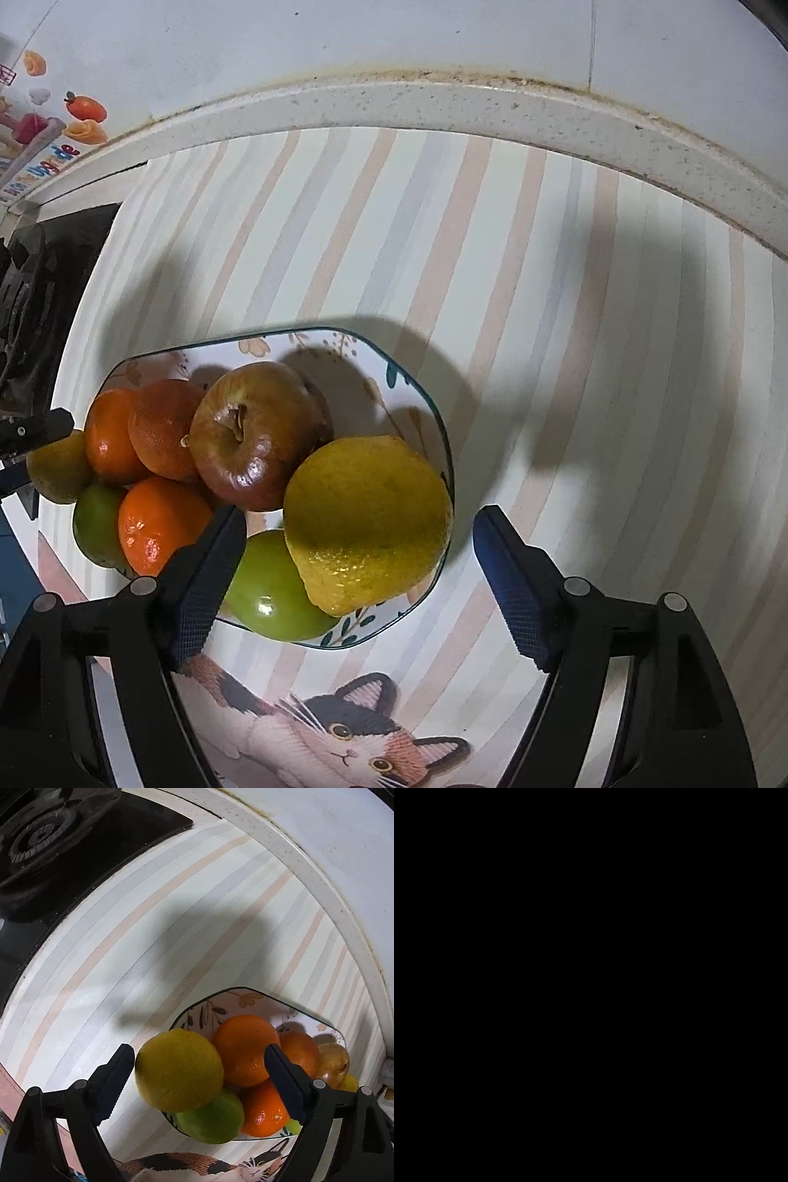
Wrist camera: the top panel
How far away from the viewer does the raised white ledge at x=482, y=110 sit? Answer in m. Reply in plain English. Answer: The raised white ledge at x=482, y=110 lies at roughly 0.154 metres from the camera.
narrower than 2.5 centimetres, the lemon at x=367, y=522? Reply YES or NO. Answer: NO
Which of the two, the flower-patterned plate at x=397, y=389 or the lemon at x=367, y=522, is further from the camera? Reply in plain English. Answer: Of the flower-patterned plate at x=397, y=389 and the lemon at x=367, y=522, the more remote from the camera is the flower-patterned plate.
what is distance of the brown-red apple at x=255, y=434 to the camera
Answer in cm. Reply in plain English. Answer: The distance from the camera to the brown-red apple at x=255, y=434 is 13.6 centimetres.
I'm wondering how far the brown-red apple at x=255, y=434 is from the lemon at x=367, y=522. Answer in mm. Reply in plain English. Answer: From the lemon at x=367, y=522 to the brown-red apple at x=255, y=434 it is 55 millimetres.
